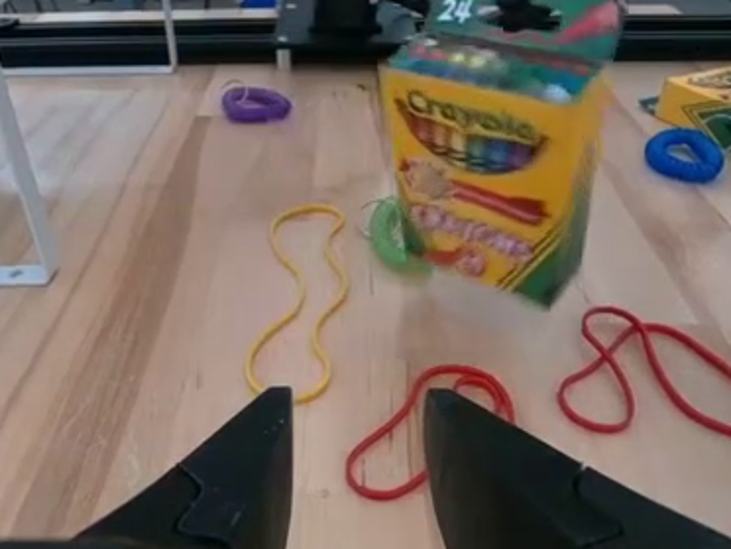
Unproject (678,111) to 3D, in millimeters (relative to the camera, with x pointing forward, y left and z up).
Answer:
(470, -216, 112)

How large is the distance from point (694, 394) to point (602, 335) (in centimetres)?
4.3

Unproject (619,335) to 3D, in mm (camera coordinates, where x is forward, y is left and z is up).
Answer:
(290, -111, -27)

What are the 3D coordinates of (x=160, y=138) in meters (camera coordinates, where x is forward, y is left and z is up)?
(0.446, 0.147, 0.096)

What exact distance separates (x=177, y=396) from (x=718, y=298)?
25.3 cm

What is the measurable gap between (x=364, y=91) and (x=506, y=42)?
0.307m

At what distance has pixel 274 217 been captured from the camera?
36.3 cm

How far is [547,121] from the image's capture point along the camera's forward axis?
0.699ft

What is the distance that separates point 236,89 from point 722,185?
34.0 centimetres

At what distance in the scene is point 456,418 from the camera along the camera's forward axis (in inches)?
3.64

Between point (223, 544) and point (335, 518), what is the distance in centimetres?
16.2

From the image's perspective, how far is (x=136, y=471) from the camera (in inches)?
8.65

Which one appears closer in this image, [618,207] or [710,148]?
[618,207]

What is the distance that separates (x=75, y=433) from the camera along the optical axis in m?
0.232

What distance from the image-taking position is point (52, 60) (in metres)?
0.560

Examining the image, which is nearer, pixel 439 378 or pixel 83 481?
pixel 83 481

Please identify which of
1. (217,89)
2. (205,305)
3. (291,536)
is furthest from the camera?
(217,89)

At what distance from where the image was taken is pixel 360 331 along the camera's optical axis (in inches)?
11.26

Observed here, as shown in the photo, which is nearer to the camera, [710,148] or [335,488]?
[335,488]

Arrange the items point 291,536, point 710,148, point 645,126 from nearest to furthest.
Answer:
point 291,536 → point 710,148 → point 645,126

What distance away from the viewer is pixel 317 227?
1.169 feet

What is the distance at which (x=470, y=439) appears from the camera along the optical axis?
8.4 centimetres

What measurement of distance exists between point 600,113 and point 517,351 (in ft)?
0.342
